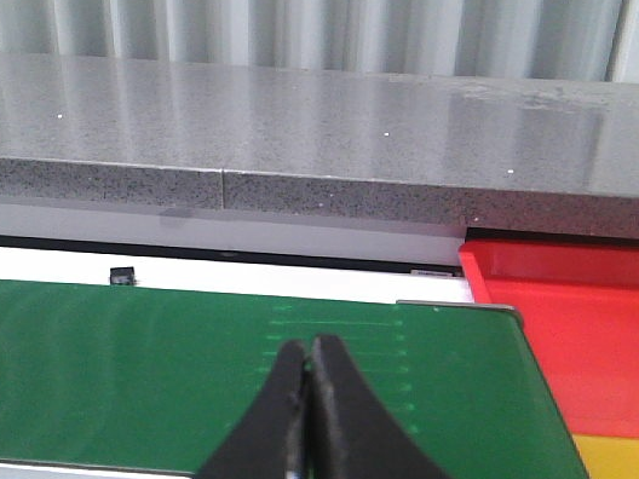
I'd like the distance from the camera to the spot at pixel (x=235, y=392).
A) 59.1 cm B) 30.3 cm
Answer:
B) 30.3 cm
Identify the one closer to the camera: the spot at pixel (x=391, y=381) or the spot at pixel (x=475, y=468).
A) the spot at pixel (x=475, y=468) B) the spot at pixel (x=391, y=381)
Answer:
A) the spot at pixel (x=475, y=468)
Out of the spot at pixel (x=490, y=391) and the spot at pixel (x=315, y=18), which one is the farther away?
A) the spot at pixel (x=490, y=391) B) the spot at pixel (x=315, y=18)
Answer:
B) the spot at pixel (x=315, y=18)
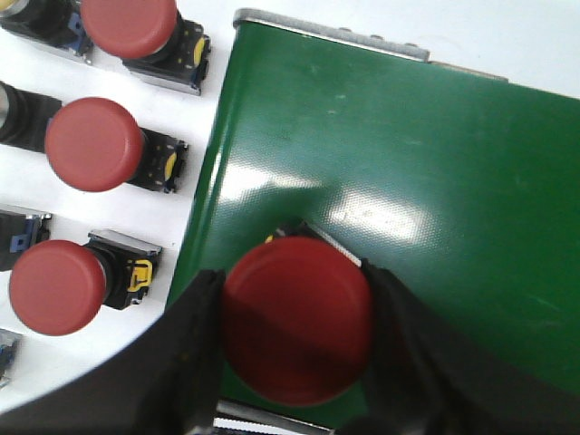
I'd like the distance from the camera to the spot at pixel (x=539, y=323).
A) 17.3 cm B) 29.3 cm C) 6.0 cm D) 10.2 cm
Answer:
A) 17.3 cm
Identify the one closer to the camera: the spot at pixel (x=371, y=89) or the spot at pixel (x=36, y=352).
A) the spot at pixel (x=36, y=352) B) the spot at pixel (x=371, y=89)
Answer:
B) the spot at pixel (x=371, y=89)
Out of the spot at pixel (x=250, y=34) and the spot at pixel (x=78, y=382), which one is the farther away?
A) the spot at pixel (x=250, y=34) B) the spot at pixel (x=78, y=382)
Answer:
A) the spot at pixel (x=250, y=34)
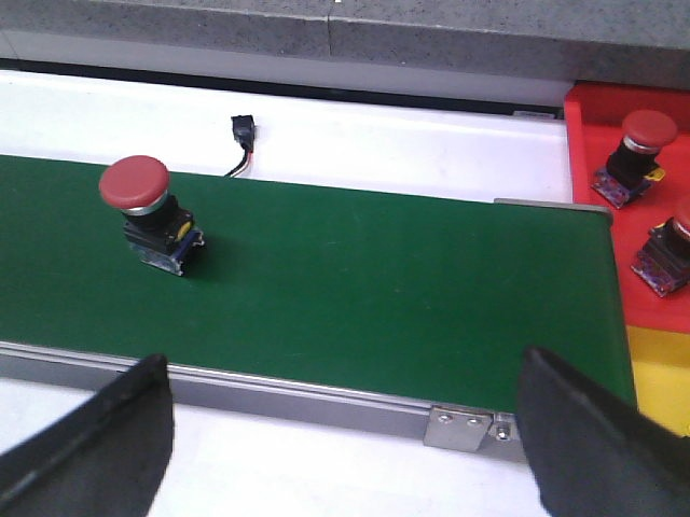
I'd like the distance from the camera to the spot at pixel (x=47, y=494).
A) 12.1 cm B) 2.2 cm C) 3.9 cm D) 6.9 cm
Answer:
D) 6.9 cm
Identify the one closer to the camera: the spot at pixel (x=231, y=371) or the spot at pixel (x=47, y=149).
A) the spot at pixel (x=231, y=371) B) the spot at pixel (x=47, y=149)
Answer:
A) the spot at pixel (x=231, y=371)
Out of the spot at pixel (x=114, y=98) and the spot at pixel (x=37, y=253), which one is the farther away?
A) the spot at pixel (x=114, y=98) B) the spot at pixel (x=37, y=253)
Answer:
A) the spot at pixel (x=114, y=98)
